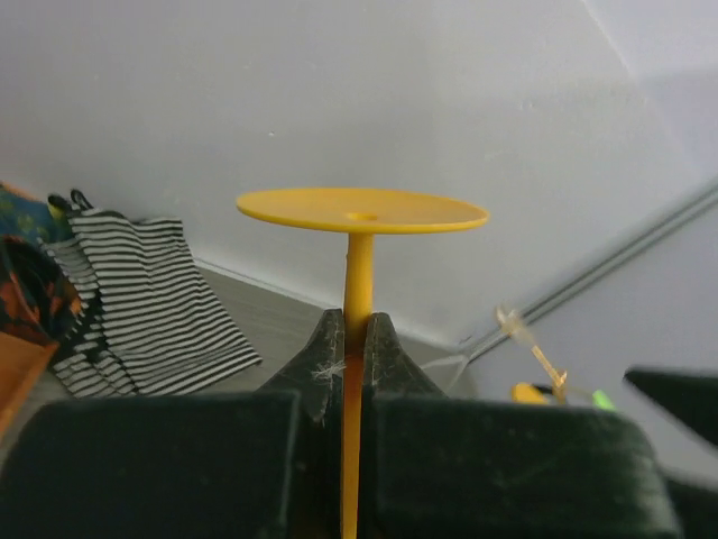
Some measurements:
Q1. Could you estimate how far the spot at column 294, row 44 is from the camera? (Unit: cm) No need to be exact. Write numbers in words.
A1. Forty-eight centimetres

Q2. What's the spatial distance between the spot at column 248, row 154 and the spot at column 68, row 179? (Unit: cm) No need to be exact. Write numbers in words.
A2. Twenty-two centimetres

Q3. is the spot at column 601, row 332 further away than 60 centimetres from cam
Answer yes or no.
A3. Yes

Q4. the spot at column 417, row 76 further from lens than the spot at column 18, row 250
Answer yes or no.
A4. Yes

